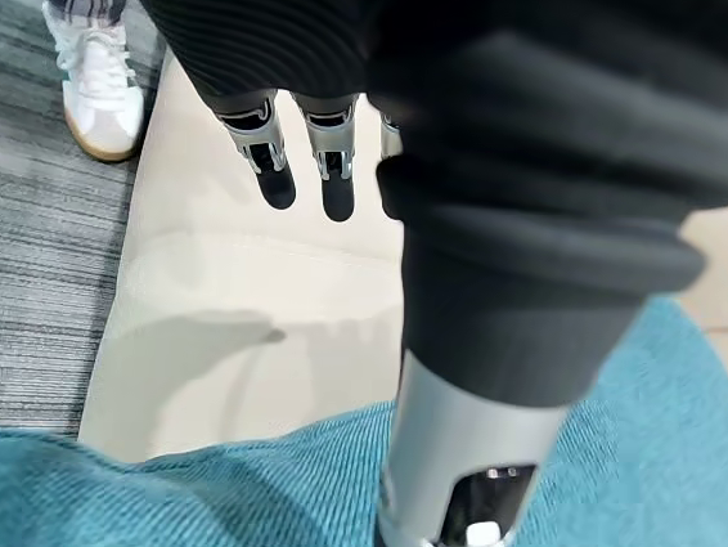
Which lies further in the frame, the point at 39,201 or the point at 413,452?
the point at 39,201

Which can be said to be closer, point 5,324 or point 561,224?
point 561,224

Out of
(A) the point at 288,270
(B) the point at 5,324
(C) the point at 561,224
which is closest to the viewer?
(C) the point at 561,224

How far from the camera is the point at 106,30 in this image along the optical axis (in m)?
0.627

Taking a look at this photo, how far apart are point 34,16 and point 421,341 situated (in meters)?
0.972

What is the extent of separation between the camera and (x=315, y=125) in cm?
15.9

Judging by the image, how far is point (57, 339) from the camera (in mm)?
597

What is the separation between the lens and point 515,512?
0.062 m

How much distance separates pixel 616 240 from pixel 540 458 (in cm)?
3.5

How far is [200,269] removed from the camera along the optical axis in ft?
1.100

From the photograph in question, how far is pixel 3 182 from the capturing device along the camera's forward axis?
2.035 feet

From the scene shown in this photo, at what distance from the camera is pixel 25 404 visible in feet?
1.832

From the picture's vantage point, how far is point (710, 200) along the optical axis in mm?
49

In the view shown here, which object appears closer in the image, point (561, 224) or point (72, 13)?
point (561, 224)

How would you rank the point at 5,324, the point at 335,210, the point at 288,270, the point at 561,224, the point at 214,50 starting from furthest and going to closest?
1. the point at 5,324
2. the point at 288,270
3. the point at 335,210
4. the point at 214,50
5. the point at 561,224

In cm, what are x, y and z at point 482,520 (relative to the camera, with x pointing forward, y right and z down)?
(6.3, 1.9, 4.0)

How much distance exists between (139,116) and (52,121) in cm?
13.6

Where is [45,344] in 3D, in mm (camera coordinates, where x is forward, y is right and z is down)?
(589, -472, 105)

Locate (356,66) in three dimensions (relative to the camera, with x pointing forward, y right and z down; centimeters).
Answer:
(7.4, -0.1, -3.7)

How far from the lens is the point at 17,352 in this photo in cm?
57.1

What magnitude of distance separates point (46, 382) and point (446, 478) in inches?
28.09

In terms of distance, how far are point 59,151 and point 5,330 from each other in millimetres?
296

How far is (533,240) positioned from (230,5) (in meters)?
0.063
